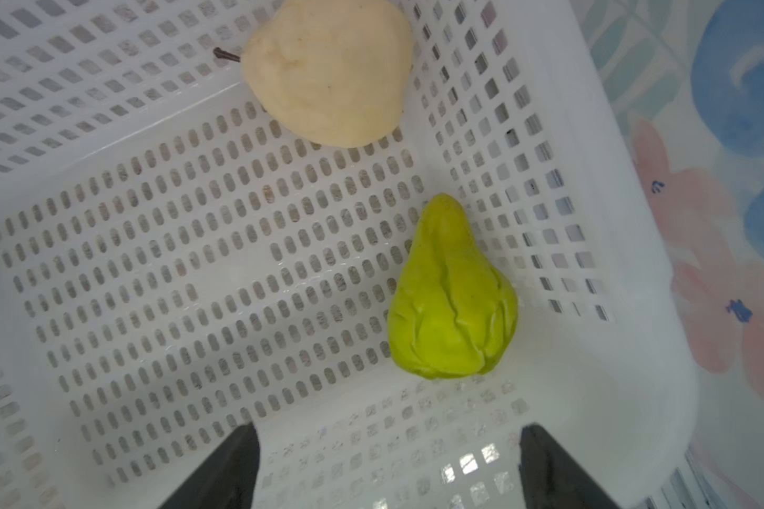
Input: How far ahead of the fingertips is the basket at pixel (462, 465), measured along the gripper's pointing direction? Reply in plain English.
Output: Along where the gripper points, the separation between its tips and the basket at pixel (462, 465) is 38 mm.
Input: need to line up on the basket at pixel (462, 465), how much each way
Reply in plain English.
Output: Before approaching the basket at pixel (462, 465), the arm must first move 30 mm right and 66 mm down.
